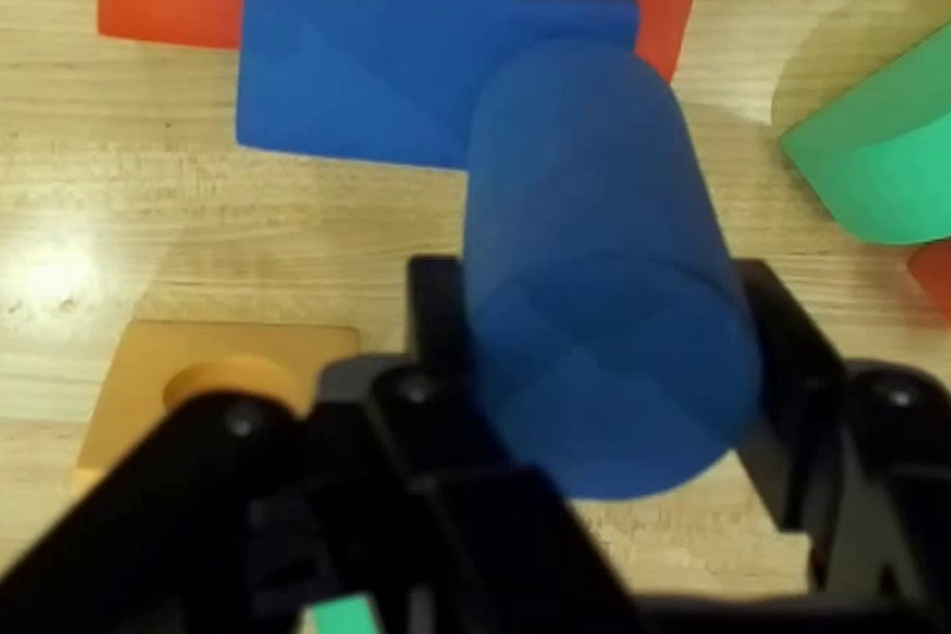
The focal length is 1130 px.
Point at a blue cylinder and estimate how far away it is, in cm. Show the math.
Position in the image: (610, 320)
Opposite edges: (467, 305), (721, 236)
Apparent size = √((721 - 467)² + (305 - 236)²) = 263 px
Physical size ≈ 3.5 cm
Depth = focal length · physical size / apparent size = 1130 · 3.5 / 263 = 15.0 cm
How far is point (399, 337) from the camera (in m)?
0.371
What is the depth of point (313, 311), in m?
0.367
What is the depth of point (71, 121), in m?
0.339
